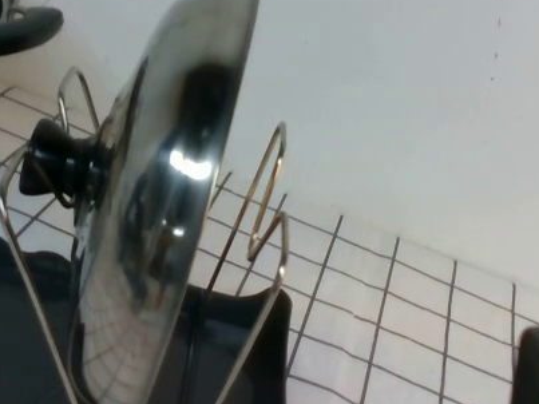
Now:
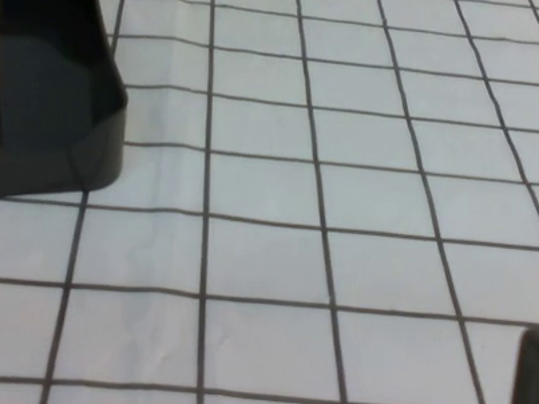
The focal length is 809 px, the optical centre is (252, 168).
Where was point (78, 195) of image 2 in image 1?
out of view
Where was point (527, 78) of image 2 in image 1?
out of view
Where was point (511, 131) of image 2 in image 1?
out of view
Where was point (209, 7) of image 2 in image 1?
[367, 365]
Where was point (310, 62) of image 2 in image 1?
out of view
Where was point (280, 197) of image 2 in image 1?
out of view
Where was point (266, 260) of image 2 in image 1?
out of view
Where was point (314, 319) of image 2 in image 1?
out of view
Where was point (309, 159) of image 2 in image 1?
out of view
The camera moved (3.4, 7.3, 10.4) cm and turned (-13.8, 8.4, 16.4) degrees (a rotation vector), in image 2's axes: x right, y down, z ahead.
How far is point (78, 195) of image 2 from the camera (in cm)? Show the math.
Same point in image 1: out of view, so can't triangulate
Depth: about 32.8 cm
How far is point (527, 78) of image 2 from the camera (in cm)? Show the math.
Same point in image 1: out of view, so can't triangulate
Depth: about 43.8 cm
